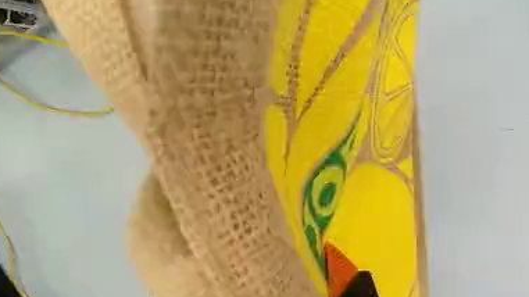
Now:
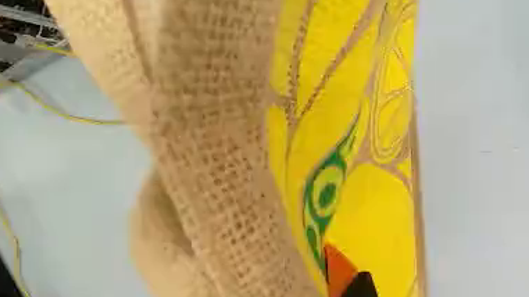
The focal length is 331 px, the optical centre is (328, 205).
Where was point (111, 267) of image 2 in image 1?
[108, 266]
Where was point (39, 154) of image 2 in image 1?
[24, 151]
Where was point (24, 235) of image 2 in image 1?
[17, 236]
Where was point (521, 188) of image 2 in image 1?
out of view
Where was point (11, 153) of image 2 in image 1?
out of view
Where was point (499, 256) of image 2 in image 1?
[519, 244]
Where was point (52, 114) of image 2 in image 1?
[33, 107]
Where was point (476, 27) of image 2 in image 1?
out of view
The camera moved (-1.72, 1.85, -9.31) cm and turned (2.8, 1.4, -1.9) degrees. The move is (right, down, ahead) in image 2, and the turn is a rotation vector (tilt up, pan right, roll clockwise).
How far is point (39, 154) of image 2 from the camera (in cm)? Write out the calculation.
In image 1: (24, 151)
Lens distortion: too large to triangulate
Estimated depth ~ 127.8 cm
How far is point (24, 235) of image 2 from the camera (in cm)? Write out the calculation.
In image 1: (17, 236)
Lens distortion: too large to triangulate
Estimated depth ~ 137.9 cm
